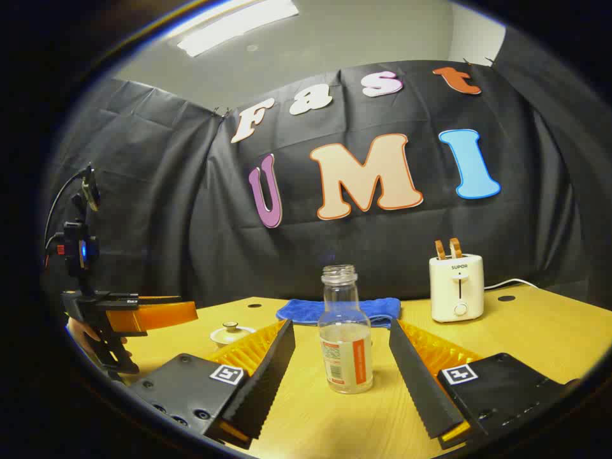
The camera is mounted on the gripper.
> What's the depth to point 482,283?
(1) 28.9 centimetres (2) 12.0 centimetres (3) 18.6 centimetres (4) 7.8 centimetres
(1) 28.9 centimetres
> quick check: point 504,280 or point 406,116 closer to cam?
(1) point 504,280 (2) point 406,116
(1) point 504,280
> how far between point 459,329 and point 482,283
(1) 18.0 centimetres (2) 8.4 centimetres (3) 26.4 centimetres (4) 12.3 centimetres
(4) 12.3 centimetres
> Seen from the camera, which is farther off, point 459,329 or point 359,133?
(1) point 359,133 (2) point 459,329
(1) point 359,133
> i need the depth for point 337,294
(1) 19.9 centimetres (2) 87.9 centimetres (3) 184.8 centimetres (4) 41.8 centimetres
(1) 19.9 centimetres
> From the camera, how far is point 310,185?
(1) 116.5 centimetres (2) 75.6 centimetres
(2) 75.6 centimetres
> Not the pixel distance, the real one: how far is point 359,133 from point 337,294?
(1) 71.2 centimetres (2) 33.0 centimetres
(1) 71.2 centimetres
